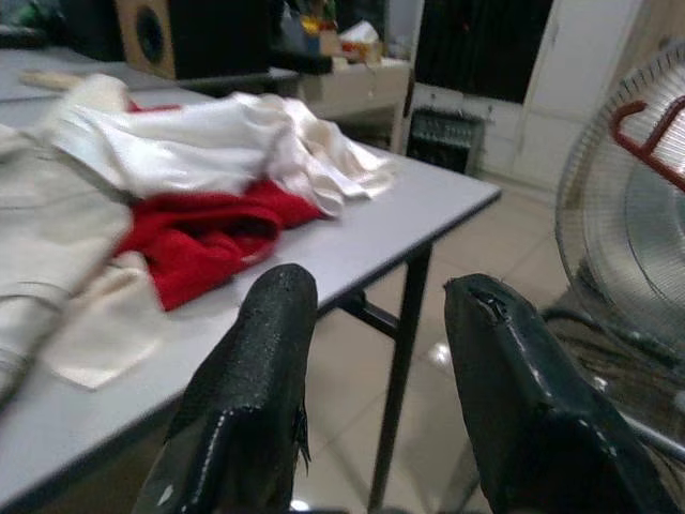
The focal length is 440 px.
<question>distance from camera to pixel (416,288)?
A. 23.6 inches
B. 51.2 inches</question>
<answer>A</answer>
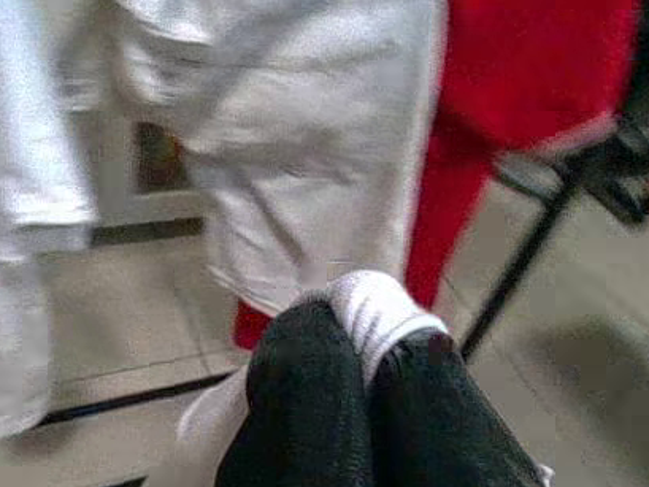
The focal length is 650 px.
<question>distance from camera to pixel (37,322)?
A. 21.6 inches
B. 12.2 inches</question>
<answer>A</answer>
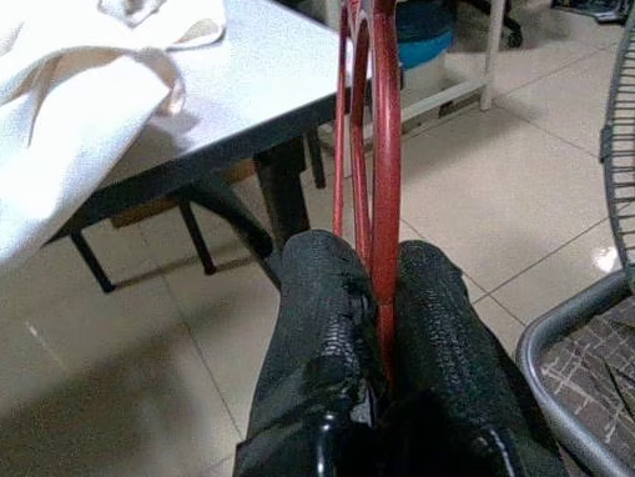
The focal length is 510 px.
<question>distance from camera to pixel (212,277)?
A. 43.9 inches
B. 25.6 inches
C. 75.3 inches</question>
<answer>A</answer>
